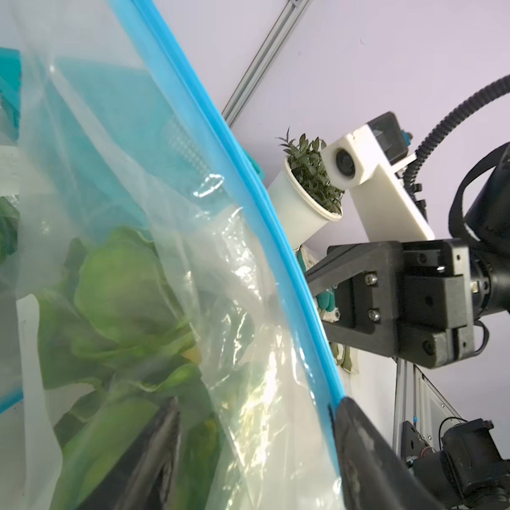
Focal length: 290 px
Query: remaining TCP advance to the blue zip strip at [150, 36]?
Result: I'd say 3.6 centimeters.
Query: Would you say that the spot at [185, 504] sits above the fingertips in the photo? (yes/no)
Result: No.
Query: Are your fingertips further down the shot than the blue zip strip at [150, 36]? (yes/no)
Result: Yes.
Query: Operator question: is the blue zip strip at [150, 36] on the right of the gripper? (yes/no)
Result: no
